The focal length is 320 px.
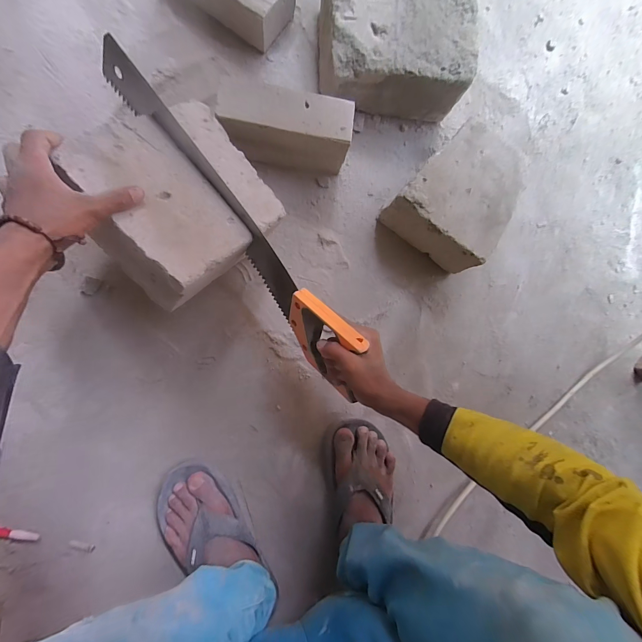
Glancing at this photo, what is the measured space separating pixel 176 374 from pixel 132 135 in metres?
0.332

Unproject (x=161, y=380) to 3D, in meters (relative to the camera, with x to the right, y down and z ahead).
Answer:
(-0.254, 0.095, 0.507)

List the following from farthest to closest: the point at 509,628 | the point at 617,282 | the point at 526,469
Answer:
the point at 617,282 > the point at 526,469 > the point at 509,628

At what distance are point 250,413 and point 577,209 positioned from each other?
73.4cm

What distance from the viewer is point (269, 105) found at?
454 mm

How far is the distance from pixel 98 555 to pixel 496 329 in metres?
0.749

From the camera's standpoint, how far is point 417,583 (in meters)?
0.290

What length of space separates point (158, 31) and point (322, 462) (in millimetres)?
769

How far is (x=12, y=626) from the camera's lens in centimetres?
45.0

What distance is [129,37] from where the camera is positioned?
52.8cm

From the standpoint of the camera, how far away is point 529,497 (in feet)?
1.010

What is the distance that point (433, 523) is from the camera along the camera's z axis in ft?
1.828

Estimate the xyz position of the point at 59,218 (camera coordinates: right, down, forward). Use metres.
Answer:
(-0.233, -0.091, 0.284)

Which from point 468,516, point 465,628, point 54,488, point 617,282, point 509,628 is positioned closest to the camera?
point 509,628

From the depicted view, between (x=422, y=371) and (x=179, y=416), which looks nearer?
(x=179, y=416)

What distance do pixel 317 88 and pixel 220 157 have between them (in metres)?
0.262

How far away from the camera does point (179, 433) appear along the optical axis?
510 millimetres

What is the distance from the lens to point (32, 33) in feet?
1.624

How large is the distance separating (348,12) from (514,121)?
1.191 ft

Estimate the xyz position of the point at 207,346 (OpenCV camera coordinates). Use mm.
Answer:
(-183, 42, 516)

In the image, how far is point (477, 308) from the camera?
59.1cm

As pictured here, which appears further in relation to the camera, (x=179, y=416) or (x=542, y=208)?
(x=542, y=208)

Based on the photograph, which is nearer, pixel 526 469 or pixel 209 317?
pixel 526 469
